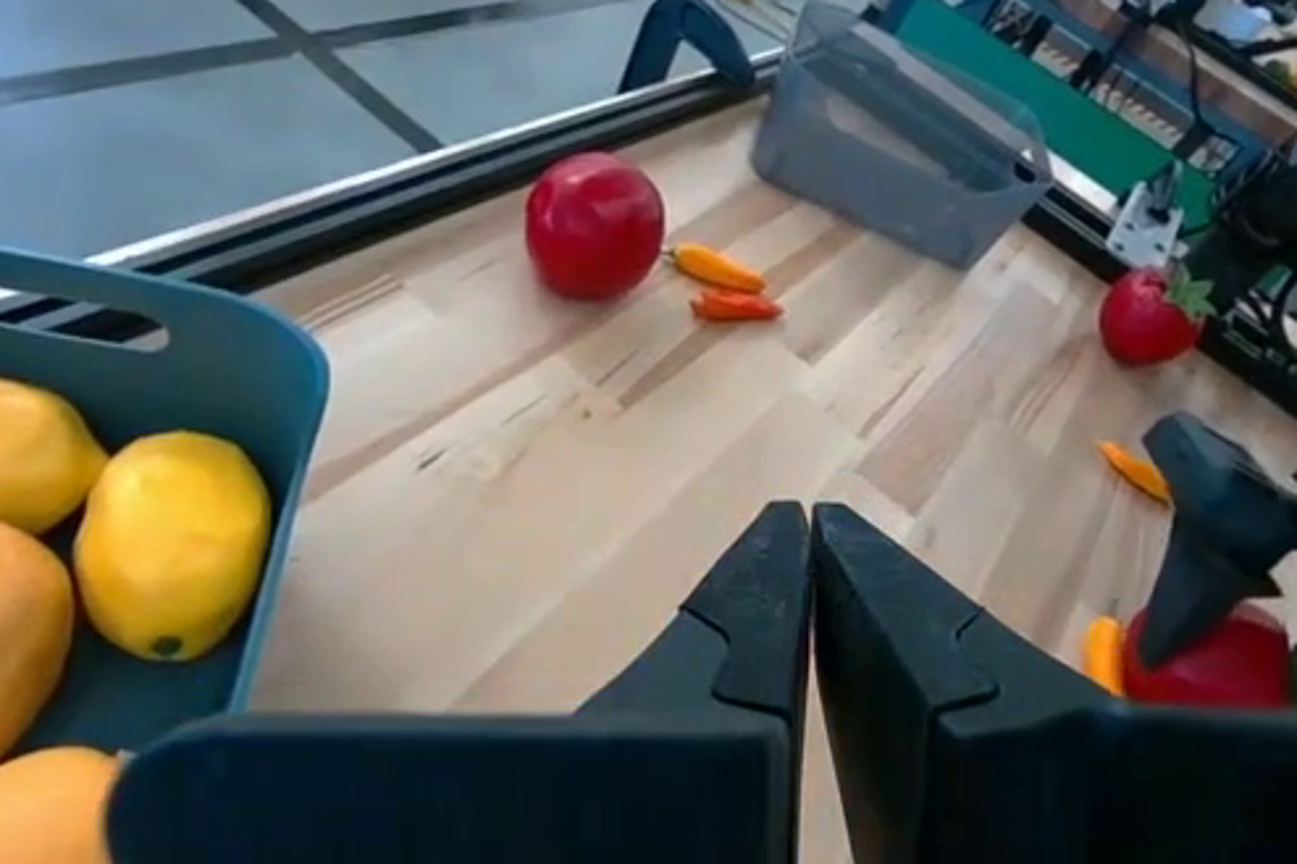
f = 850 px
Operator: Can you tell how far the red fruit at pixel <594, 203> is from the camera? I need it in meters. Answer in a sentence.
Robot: In this image, the depth of the red fruit at pixel <594, 203> is roughly 0.396 m.
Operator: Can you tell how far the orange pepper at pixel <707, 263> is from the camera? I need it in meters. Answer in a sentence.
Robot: In this image, the depth of the orange pepper at pixel <707, 263> is roughly 0.471 m.
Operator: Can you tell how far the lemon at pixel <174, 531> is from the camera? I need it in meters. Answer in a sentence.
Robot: In this image, the depth of the lemon at pixel <174, 531> is roughly 0.225 m.
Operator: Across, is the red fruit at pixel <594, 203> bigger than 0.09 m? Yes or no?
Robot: no
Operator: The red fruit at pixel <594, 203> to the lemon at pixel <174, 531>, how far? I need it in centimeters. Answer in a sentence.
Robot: The straight-line distance between the red fruit at pixel <594, 203> and the lemon at pixel <174, 531> is 22.9 cm.
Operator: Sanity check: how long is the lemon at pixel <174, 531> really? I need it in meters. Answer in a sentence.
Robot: Taking its longest dimension, the lemon at pixel <174, 531> measures about 0.062 m.
